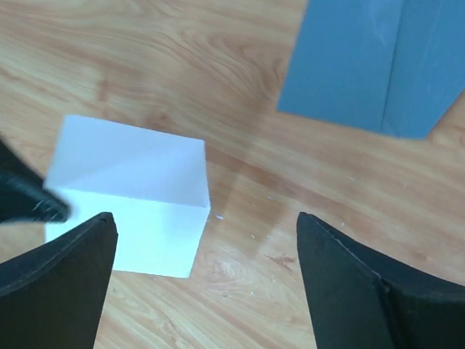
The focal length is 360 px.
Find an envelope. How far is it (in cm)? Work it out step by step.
Location: (129, 170)
Opposite edges: (46, 181), (208, 215)
Size in the image = √((208 - 46)² + (215 - 181)²) = 166 px
True size ≈ 10.6 cm
Distance from the camera = focal length × true size / size in the image = 360 × 10.6 / 166 = 23.0 cm
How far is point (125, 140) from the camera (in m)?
0.263
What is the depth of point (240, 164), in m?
0.356
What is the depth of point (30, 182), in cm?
21.0
